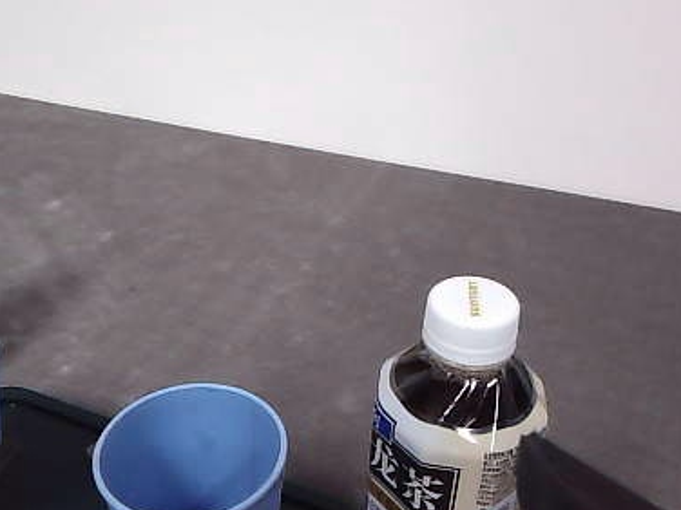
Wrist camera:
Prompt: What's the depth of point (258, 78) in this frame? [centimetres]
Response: 80.6

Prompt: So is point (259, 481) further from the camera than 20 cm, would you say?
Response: Yep.

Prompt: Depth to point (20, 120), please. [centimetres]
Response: 87.5

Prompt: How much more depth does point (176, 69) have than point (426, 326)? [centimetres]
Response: 55.1

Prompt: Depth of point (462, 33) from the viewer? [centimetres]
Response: 71.8

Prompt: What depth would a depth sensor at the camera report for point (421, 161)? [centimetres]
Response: 79.6

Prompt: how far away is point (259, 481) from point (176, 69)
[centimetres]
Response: 56.6

